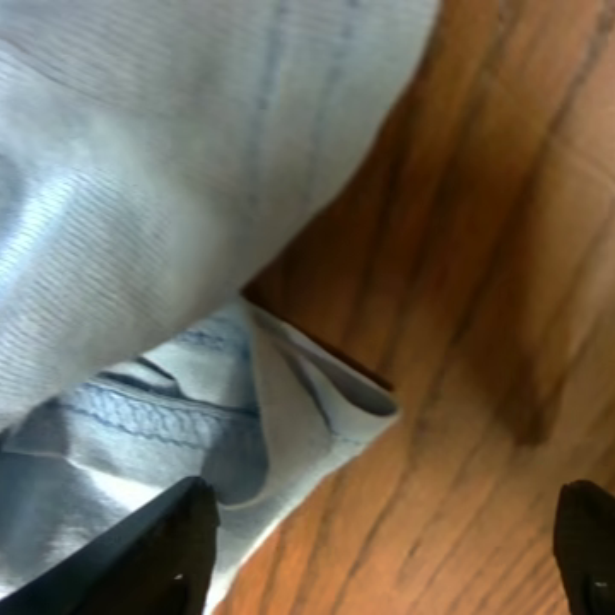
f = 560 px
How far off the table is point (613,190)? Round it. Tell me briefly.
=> Its height is 0 cm.
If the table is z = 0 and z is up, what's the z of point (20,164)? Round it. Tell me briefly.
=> It's 2 cm up.
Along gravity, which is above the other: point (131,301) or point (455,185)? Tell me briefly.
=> Point (131,301) is higher.
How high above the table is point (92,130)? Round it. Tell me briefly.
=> It's 2 cm up.
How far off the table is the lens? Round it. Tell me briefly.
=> The camera is at 8 cm.
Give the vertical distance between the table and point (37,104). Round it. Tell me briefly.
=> It's 2 cm up.
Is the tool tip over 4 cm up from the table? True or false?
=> false
